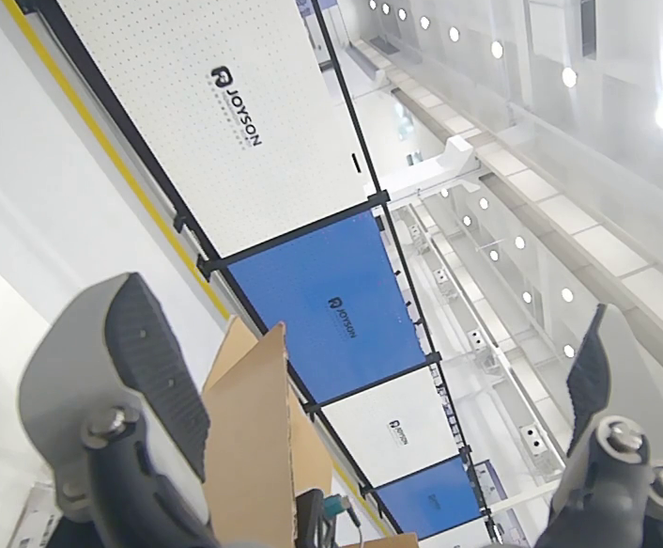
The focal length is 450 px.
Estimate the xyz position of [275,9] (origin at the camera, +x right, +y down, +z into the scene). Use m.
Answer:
(-0.255, -1.204, 2.079)

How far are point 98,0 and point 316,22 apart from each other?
36.86 inches

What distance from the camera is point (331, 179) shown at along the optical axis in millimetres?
2548

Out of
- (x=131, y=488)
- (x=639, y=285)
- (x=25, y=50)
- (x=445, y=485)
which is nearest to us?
(x=131, y=488)

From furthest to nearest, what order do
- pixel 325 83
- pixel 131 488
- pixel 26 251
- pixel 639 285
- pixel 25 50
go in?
pixel 639 285, pixel 325 83, pixel 25 50, pixel 26 251, pixel 131 488

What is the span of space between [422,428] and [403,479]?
0.765 metres

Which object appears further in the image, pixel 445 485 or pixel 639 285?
pixel 639 285

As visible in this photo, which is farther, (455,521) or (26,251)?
(455,521)

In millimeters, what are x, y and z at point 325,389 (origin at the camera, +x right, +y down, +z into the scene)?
(-39, 892, 3461)

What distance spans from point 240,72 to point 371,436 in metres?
3.001

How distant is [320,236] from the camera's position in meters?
2.733

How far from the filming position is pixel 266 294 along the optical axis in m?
2.906

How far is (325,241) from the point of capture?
2.758 m

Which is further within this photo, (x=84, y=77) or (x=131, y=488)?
(x=84, y=77)

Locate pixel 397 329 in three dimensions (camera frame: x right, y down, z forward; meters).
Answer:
(0.488, 0.403, 3.236)

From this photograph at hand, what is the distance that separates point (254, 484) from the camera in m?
0.268

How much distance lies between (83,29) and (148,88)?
0.338 m

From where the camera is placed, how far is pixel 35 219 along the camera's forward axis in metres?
1.544

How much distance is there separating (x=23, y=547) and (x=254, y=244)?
7.830 ft

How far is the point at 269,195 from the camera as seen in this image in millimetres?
2555

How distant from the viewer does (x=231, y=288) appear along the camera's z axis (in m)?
2.830

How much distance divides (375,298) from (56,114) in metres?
1.995

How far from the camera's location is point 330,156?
2.476 metres
